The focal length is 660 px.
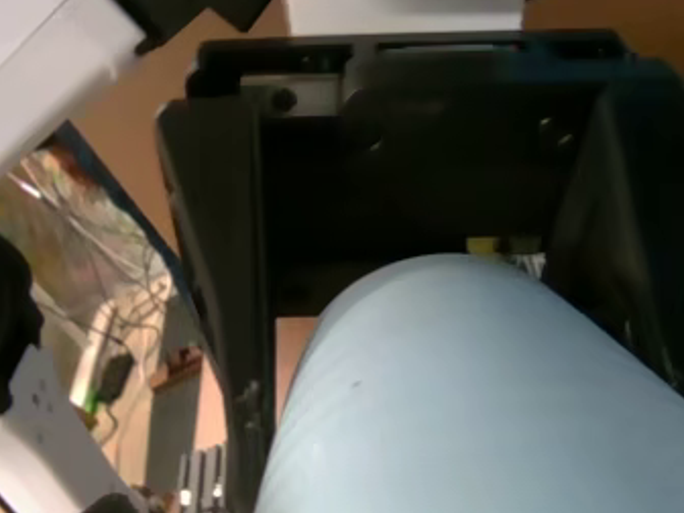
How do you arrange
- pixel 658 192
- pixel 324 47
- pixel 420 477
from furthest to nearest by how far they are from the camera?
pixel 324 47 → pixel 658 192 → pixel 420 477

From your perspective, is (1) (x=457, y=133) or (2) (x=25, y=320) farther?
(2) (x=25, y=320)

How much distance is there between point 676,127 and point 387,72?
0.058 meters

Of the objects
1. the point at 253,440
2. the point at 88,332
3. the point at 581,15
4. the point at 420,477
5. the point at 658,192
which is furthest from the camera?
the point at 88,332

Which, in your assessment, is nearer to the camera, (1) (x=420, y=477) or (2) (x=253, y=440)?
(1) (x=420, y=477)

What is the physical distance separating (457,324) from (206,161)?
0.059 m

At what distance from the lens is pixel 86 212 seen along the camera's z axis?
2.547m

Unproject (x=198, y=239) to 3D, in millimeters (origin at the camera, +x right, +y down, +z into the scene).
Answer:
(-26, -3, 120)

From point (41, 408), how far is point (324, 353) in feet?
1.037

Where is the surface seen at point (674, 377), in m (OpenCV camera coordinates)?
(0.056, 0.020, 0.112)

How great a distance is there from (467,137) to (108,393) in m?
2.381

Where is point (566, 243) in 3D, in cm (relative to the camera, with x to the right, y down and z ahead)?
(5.1, -0.3, 15.5)

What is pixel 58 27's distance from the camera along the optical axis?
21.1cm

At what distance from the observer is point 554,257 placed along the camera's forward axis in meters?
0.162

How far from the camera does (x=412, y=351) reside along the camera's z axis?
93 mm

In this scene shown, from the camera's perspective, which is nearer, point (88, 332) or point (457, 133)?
point (457, 133)

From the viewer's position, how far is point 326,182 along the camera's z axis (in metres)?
0.150

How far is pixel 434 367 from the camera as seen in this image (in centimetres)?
8.6

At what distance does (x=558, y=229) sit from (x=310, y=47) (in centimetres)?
7.1

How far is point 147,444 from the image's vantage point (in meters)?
2.022

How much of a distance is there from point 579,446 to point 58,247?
281.3 cm

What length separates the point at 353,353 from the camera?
102 mm

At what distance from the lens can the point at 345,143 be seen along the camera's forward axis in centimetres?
14.5
